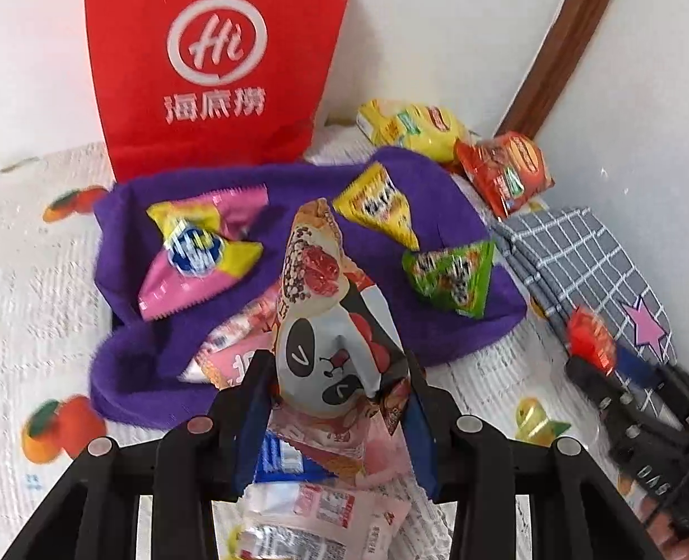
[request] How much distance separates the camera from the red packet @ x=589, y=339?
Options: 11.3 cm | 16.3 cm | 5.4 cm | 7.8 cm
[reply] 16.3 cm
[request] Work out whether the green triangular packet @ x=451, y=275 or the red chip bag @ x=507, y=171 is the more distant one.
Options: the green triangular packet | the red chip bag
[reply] the red chip bag
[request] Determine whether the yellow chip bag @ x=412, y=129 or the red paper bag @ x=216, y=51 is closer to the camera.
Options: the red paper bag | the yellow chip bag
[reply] the red paper bag
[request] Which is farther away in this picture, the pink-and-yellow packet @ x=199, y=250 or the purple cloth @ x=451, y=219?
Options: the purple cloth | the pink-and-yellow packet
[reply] the purple cloth
